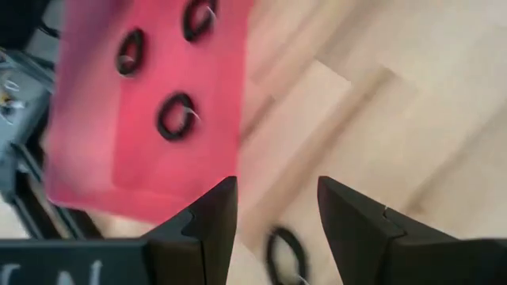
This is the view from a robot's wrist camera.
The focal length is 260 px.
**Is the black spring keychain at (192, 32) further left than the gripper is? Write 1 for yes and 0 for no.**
1

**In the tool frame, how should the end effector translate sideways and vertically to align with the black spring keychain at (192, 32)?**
3.1 inches left, then 3.0 inches up

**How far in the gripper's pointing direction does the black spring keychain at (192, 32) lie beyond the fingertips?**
Approx. 8.1 inches

